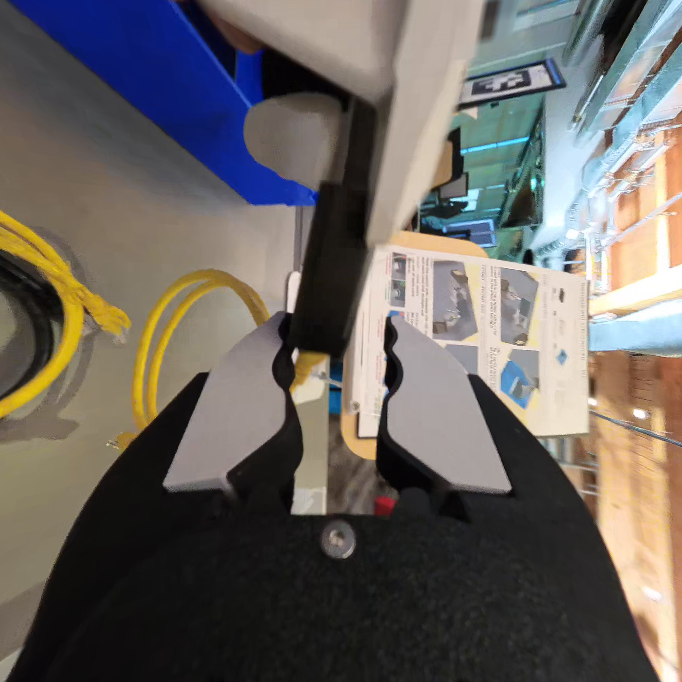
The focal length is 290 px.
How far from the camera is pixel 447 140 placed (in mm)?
2426

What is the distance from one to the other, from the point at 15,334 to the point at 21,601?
0.164 m

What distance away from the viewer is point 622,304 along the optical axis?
3.370m

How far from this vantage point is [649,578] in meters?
3.694

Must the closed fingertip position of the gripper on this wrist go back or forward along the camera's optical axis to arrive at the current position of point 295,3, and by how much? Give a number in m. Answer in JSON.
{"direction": "back", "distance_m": 0.085}

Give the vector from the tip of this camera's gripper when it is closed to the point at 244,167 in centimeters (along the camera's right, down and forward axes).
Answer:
(-9.9, -16.9, 15.2)

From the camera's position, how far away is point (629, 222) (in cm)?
402.9

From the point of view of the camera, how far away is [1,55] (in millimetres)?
164

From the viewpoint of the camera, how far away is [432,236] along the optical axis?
1.475ft

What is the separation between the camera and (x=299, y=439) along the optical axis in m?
0.076

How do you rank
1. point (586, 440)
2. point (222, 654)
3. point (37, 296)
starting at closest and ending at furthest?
point (222, 654) < point (37, 296) < point (586, 440)

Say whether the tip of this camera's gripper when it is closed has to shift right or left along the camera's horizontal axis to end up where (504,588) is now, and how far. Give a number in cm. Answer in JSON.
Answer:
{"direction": "right", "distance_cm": 2.5}

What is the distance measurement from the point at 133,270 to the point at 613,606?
0.305 meters

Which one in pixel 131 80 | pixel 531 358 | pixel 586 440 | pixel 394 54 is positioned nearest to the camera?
pixel 394 54

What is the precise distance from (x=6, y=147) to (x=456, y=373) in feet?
0.899

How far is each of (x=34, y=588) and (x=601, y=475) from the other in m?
5.923

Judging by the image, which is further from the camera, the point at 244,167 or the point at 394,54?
the point at 244,167

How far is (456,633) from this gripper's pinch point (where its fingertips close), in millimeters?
116

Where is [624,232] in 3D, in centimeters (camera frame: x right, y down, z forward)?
(341.9, -130.2, 344.5)

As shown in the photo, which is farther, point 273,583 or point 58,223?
point 58,223

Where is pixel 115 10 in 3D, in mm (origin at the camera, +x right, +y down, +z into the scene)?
(-127, -185, 160)

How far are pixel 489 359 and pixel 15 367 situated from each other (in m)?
0.514

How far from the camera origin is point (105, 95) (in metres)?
0.215

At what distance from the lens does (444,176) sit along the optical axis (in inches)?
95.70

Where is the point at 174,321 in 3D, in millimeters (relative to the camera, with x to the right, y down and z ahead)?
(-127, -15, 219)

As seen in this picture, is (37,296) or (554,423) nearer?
(37,296)

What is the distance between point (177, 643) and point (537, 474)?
7.1 cm
